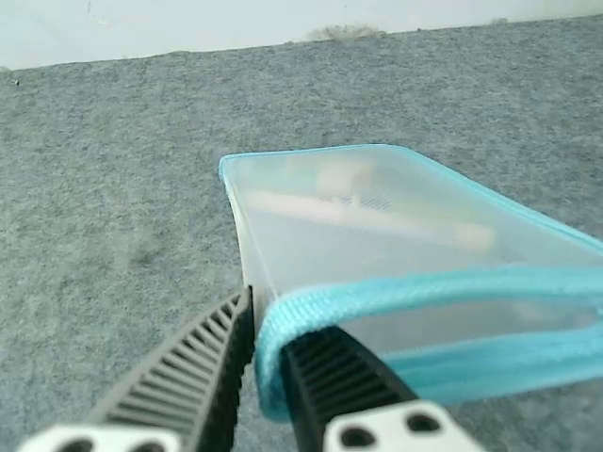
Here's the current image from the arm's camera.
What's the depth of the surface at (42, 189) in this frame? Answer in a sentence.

The range from the camera to the surface at (42, 189) is 28 cm.

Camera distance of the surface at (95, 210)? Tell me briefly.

The surface at (95, 210) is at a depth of 26 cm.

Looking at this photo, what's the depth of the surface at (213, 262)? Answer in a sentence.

Relative to the camera, the surface at (213, 262) sits at a depth of 23 cm.

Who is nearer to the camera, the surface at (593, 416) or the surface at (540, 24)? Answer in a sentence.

In the comparison between the surface at (593, 416) and the surface at (540, 24), the closer to the camera is the surface at (593, 416).

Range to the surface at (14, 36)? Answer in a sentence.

In camera coordinates, the surface at (14, 36) has a depth of 35 cm.

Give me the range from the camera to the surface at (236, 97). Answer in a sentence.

The estimated depth of the surface at (236, 97) from the camera is 31 cm.

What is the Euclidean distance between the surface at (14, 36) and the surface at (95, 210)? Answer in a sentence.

The estimated distance from the surface at (95, 210) to the surface at (14, 36) is 21 cm.

